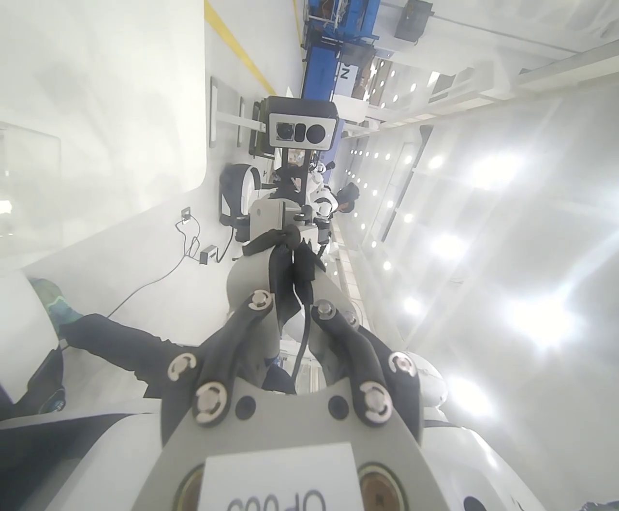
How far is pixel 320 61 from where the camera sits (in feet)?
15.768

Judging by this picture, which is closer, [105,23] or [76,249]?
[105,23]

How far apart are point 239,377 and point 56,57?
31.9 cm

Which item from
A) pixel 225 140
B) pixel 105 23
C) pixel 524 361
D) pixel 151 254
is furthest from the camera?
pixel 524 361

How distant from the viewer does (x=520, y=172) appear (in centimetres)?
361.6

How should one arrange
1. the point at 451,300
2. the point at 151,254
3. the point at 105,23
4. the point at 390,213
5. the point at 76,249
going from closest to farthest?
the point at 105,23
the point at 76,249
the point at 151,254
the point at 451,300
the point at 390,213

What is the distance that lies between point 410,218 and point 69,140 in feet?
20.435

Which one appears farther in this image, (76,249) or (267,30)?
(267,30)

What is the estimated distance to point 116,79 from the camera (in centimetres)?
25.2

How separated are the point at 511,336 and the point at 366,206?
4.779 metres

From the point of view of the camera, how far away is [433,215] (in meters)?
4.934

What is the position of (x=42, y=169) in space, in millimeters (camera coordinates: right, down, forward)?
(-239, -79, 202)

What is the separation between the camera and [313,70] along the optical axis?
4.887m

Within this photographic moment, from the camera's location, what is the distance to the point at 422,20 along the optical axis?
388.2 cm

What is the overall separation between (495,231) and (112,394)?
5397 millimetres

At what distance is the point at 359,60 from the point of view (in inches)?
186.69

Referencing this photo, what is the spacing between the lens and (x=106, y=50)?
0.234 metres

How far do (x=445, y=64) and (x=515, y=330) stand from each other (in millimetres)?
5140

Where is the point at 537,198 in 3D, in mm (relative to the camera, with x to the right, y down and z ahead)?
(3733, -856, 3356)

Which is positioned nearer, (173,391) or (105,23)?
(173,391)

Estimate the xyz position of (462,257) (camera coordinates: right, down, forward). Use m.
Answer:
(3.221, 0.068, 4.226)

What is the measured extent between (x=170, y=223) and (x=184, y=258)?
1.198 ft

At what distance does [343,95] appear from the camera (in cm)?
537.1
